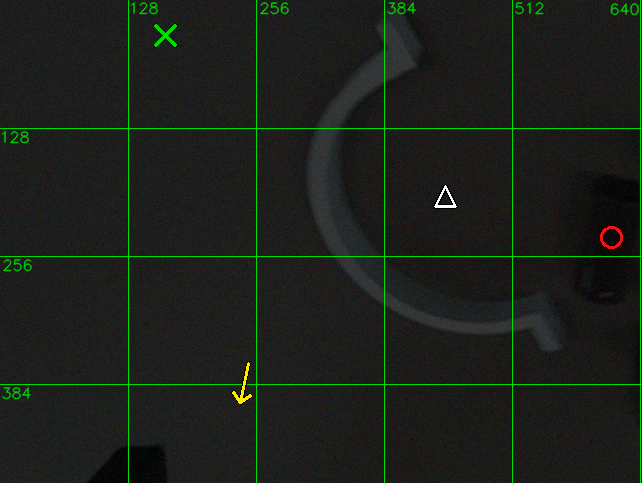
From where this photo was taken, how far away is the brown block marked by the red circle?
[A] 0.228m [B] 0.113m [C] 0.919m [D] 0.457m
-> [D]
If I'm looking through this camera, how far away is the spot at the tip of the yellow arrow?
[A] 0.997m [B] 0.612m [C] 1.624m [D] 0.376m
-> [B]
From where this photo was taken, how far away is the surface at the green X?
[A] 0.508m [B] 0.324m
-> [A]
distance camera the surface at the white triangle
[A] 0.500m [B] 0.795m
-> [A]
